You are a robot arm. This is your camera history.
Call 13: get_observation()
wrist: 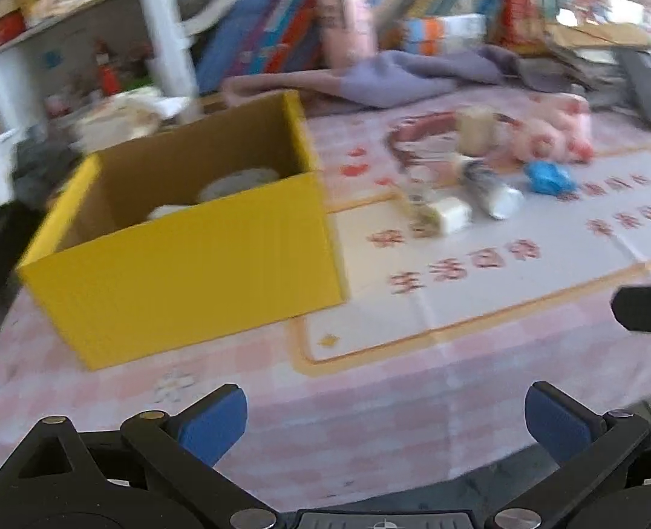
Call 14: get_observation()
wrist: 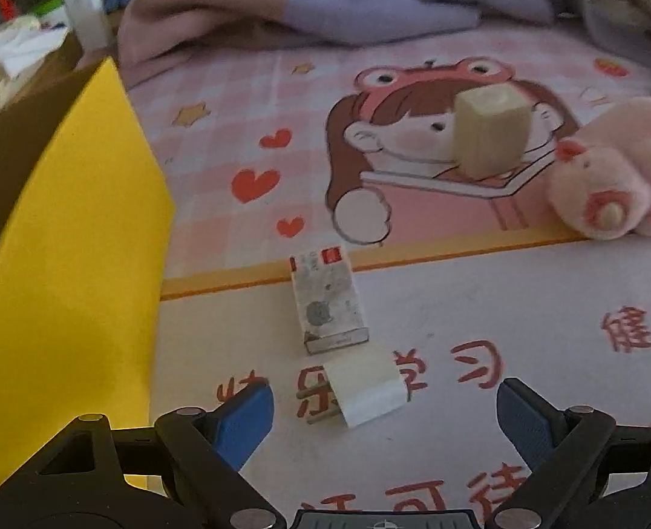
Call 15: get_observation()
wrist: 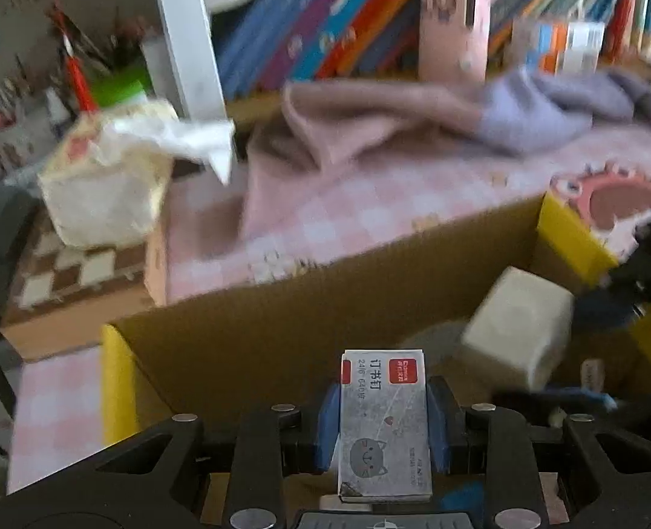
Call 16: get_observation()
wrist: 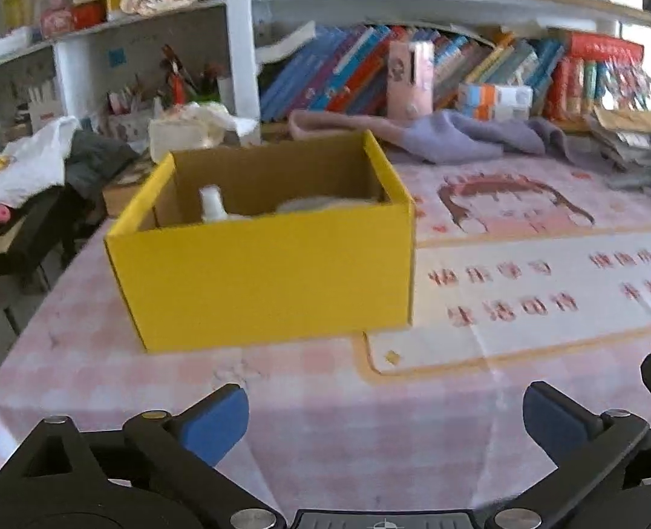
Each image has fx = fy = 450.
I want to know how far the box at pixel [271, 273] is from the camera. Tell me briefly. Close to 13.6 inches.
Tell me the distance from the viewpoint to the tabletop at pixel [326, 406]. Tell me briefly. I'd estimate 12.7 inches.
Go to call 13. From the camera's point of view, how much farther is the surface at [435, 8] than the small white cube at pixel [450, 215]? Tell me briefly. It's 14.0 inches farther away.
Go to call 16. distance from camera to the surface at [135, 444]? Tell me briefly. Roughly 3.3 inches.
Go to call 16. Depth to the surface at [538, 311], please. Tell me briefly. About 15.4 inches.
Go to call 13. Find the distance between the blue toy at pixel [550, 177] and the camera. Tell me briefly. Around 16.5 inches.
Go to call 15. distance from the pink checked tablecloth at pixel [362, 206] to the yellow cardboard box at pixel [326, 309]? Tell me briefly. roughly 8.3 inches
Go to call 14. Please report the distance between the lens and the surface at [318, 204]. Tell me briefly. Roughly 11.0 inches from the viewpoint.
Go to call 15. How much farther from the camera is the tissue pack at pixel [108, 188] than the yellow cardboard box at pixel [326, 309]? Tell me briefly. Estimated 3.3 inches.
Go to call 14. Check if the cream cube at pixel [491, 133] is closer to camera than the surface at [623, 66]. Yes.
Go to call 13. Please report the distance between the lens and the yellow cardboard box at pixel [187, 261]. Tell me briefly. Depth: 12.1 inches.
